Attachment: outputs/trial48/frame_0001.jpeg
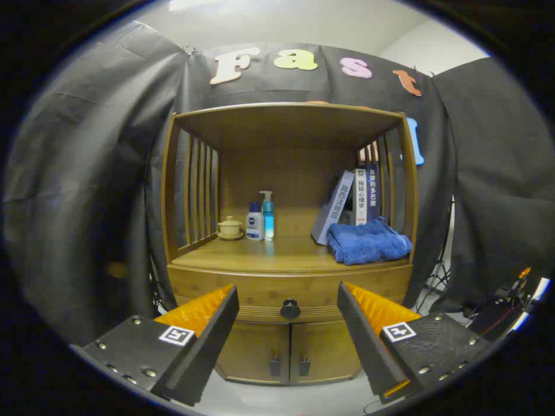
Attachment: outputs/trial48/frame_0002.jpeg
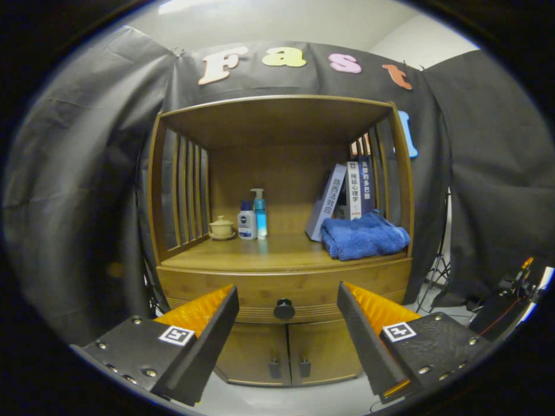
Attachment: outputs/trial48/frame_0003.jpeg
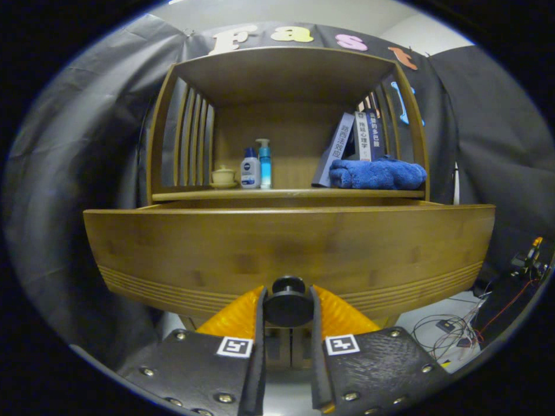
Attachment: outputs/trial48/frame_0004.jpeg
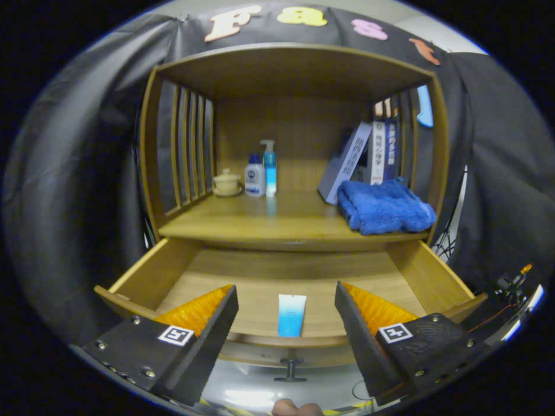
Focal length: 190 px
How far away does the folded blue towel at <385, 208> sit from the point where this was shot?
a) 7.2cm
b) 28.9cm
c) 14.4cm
b
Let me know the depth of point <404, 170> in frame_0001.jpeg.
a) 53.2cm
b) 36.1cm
b
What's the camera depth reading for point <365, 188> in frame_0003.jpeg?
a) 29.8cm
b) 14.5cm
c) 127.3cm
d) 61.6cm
a
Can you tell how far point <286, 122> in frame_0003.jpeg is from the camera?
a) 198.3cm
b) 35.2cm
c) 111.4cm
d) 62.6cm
d
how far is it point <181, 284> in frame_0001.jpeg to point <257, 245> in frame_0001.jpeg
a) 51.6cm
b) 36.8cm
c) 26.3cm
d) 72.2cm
c
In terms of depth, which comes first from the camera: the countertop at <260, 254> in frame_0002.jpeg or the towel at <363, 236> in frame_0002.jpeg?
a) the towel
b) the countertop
a
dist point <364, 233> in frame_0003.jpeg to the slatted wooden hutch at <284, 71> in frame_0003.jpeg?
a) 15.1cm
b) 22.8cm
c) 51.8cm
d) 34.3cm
c
